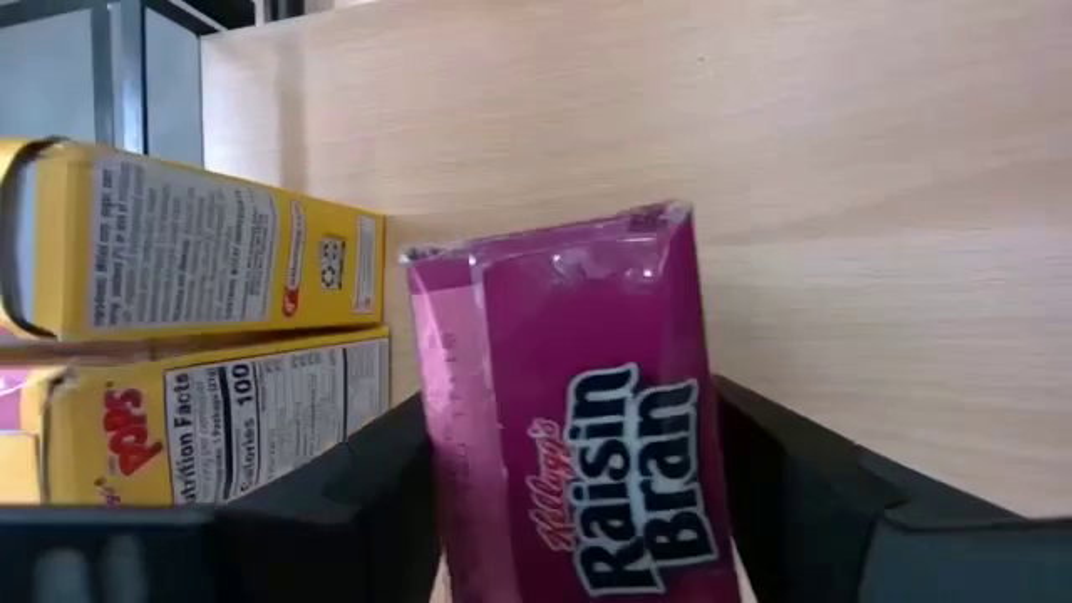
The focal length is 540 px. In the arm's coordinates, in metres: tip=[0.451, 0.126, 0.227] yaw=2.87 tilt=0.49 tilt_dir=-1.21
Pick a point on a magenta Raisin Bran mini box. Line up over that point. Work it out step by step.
Magenta Raisin Bran mini box: pixel (577, 419)
Where the gripper would land: (589, 400)
Gap right in the picture: about 0.006 m (measured parallel to the ground, though from here the point appears left of the landing spot)
Gap up in the picture: about 0.003 m
Picture right, in the arm's axes = (cos(yaw), sin(yaw)) = (cos(2.87), sin(2.87)) = (-0.963, 0.268)
Picture up, in the arm's axes = (-sin(yaw), cos(yaw)) = (-0.268, -0.963)
Move = gap right * picture right + gap up * picture up = 0.006 * (-0.963, 0.268) + 0.003 * (-0.268, -0.963) = (-0.007, -0.001) m
New position = tip + move = (0.451, 0.126) + (-0.007, -0.001) = (0.444, 0.125) m
Distance to move = sqrt((-0.007)^2 + (-0.001)^2) = 0.007 m
Already lined up (within 0.02 m)? 0.007 < 0.02, so yes
